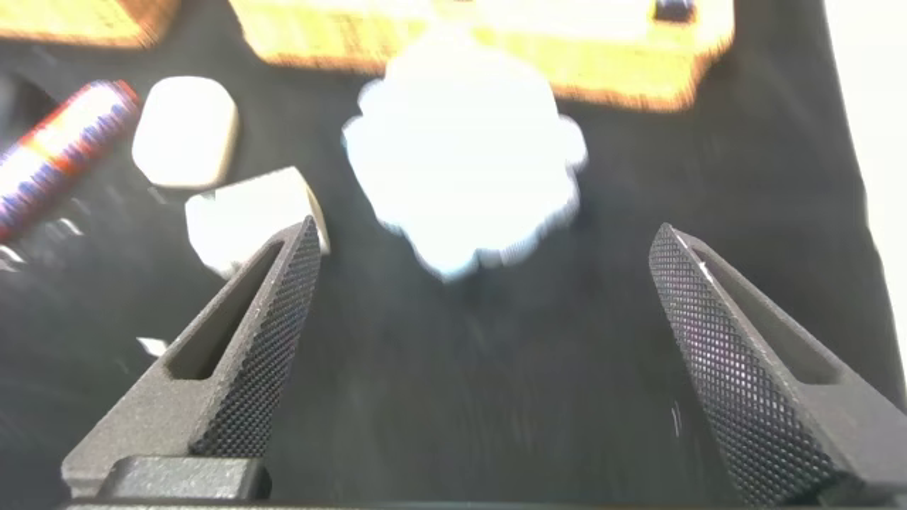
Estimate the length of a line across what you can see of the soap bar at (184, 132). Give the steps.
Actual span ≈ 7.5 cm
Opposite edges: (138, 121), (233, 144)
Span in the image = √((233 - 138)² + (144 - 121)²) = 98 px
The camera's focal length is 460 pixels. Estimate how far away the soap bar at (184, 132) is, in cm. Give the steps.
Depth = focal length · actual span / span in the image = 460 · 7.5 / 98 = 35.2 cm
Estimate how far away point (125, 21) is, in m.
0.404
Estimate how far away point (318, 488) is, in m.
0.283
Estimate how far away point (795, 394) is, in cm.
7.5
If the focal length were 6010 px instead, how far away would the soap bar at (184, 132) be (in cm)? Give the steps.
Depth = focal length · actual span / span in the image = 6010 · 7.5 / 98 = 459.9 cm
